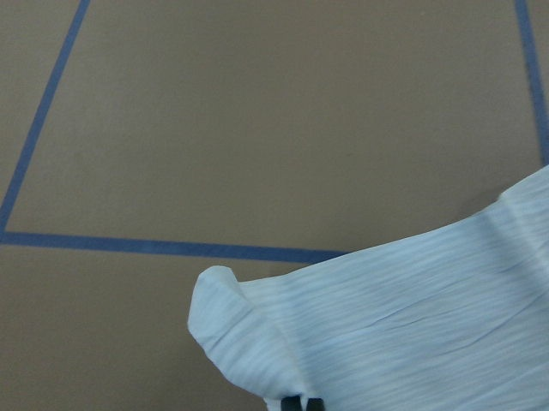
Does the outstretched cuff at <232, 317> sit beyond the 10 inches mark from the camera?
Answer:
Nope.
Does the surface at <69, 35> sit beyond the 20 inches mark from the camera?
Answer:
Nope.
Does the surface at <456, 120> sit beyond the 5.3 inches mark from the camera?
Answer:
Yep.
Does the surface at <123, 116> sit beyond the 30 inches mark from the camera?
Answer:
Nope.
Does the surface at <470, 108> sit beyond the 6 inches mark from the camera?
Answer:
Yep.
